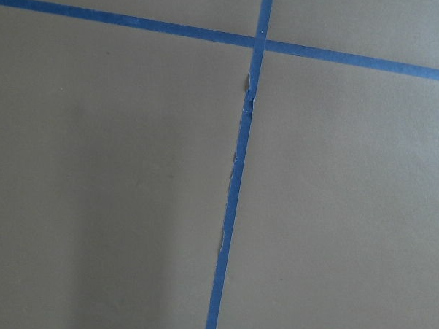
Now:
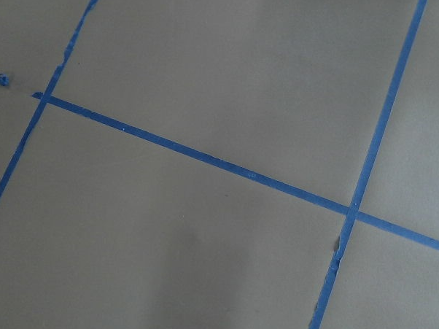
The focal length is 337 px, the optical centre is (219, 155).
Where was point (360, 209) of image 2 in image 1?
[268, 37]
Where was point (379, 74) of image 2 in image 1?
out of view
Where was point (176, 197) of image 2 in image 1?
[47, 67]
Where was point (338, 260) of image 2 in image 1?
[251, 100]
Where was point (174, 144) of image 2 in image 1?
[29, 2]
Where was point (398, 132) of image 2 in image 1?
out of view
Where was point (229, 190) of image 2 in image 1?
[110, 46]
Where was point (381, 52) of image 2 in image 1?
out of view
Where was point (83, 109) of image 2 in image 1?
out of view
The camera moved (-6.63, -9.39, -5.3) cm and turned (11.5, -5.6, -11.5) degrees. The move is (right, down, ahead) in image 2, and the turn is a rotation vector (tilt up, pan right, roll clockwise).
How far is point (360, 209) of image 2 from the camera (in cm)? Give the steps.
In image 1: (268, 37)
Lens distortion: small
Corrected for the turn = (268, 37) rotated by (-11.5, 5.6, 11.5) degrees = (315, 122)
Shift in y = 122 − 209 = -87 px
Pixels from centre = 122 − 155 = -33 px
Depth = (focal length × move down − pixels from centre × move ahead) / shift = (337 × (-9.39) − (-33) × (-5.3)) / (-87) = (-3164.43 − 174.9) / (-87) = -3339.33 / (-87) = 38.4 cm
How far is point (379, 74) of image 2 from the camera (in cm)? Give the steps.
In image 1: out of view, so can't triangulate
Depth ≈ 40.7 cm
